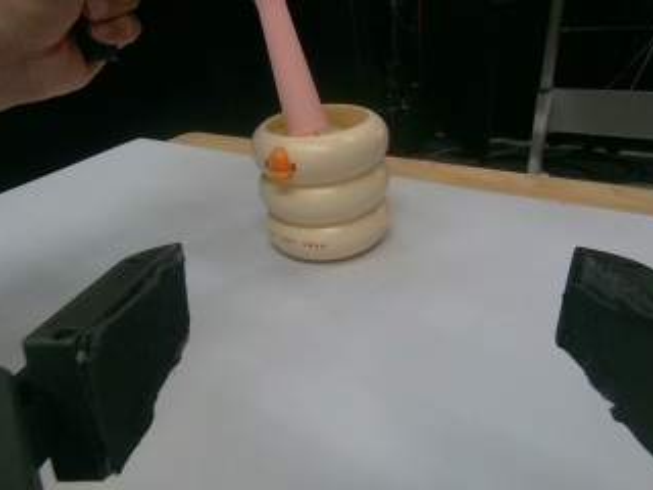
What's the distance from my viewpoint to the point at 562,448 in centimeters?
=> about 19.7 cm
Measure the straight-line distance from the point at 631,88 to the point at 562,448. (Unit: centimeters)
=> about 177.8 cm
As seen in the photo, which lies farther from the camera: the point at 631,88 or the point at 468,243?
=> the point at 631,88
how far apart the point at 243,388 and the point at 439,107
(Unit: centimeters)
=> about 189.6 cm
farther from camera: the point at 243,388 or the point at 433,258?
=> the point at 433,258
How far from the camera would you say the point at 225,376 is in centimeters?
=> about 25.5 cm
What's the range from the camera to the point at 439,107 in centimeters?
=> about 193.2 cm
